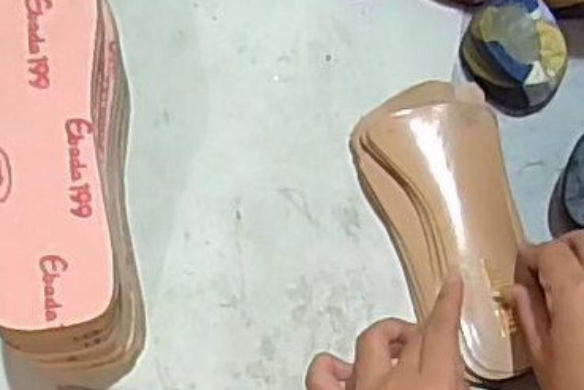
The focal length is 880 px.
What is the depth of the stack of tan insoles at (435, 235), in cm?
48.4
